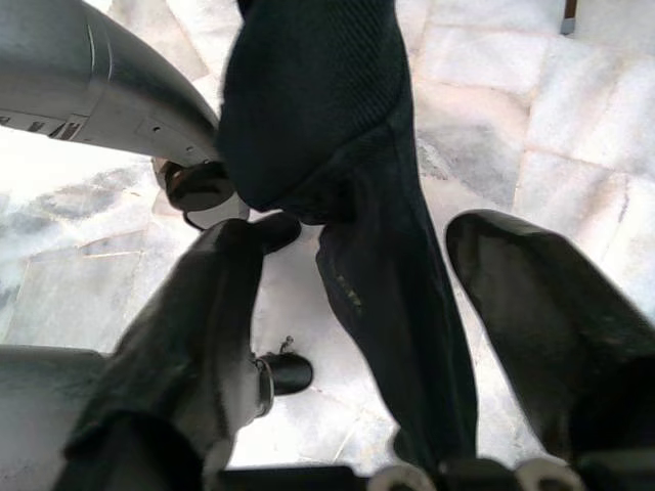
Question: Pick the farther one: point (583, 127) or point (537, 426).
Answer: I'd go with point (583, 127).

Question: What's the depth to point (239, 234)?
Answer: The depth is 0.086 meters.

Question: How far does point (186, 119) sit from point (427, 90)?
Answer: roughly 0.625 meters

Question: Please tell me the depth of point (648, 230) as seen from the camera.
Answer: It's about 0.734 meters away.

